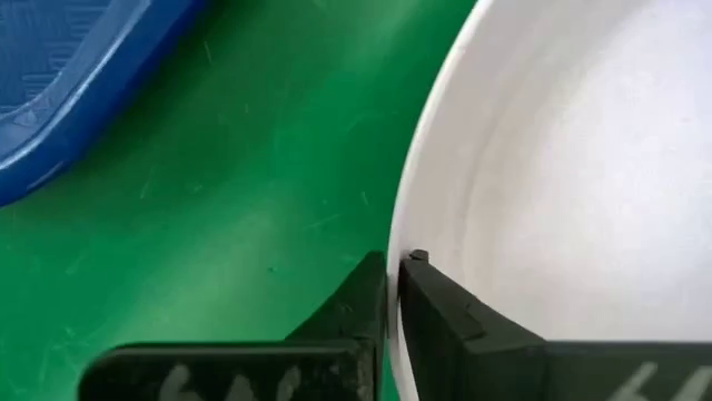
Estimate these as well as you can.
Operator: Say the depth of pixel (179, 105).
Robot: From the viewpoint of this photo, pixel (179, 105) is 4.9 inches away.
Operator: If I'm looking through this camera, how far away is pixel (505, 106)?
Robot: Pixel (505, 106) appears at a camera distance of 4.4 inches.
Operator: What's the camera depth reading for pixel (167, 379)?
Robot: Pixel (167, 379) appears at a camera distance of 1.4 inches.
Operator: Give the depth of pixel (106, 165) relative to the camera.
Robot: The range from the camera to pixel (106, 165) is 5.0 inches.
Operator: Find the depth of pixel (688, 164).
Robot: Pixel (688, 164) appears at a camera distance of 4.8 inches.
